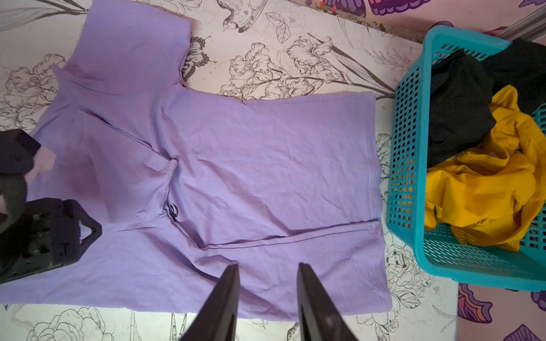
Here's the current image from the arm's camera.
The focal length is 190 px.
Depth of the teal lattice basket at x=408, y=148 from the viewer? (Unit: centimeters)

~32.3 centimeters

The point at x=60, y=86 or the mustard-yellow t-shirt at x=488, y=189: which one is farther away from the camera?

the point at x=60, y=86

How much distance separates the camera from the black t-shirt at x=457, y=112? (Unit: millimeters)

~299 millimeters

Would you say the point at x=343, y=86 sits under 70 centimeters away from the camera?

yep

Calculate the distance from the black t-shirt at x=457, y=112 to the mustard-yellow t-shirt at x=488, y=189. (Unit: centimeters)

~11.5 centimeters

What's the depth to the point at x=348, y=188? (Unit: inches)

~14.3 inches

